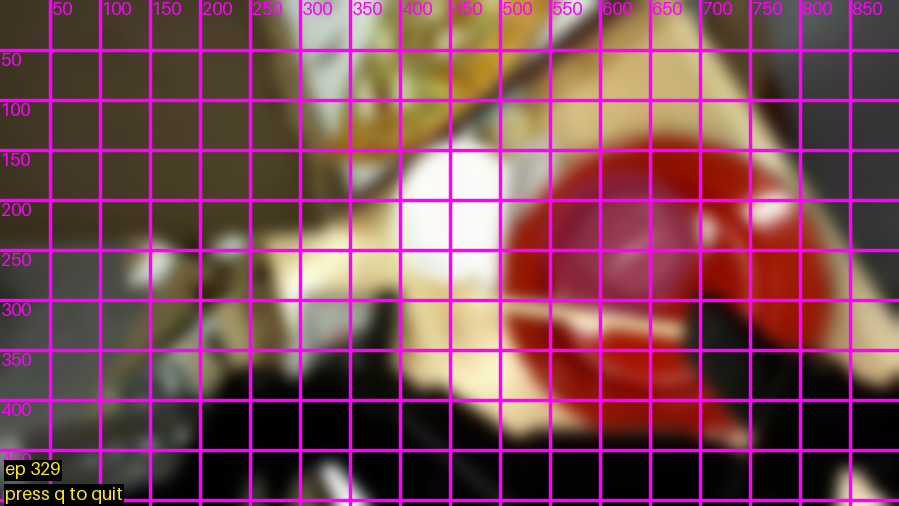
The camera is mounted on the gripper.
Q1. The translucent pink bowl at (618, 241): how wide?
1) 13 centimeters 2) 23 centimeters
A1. 1) 13 centimeters

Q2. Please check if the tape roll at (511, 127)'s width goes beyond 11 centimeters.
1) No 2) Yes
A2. 1) No

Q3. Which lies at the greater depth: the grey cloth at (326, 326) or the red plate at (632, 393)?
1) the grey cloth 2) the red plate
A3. 1) the grey cloth

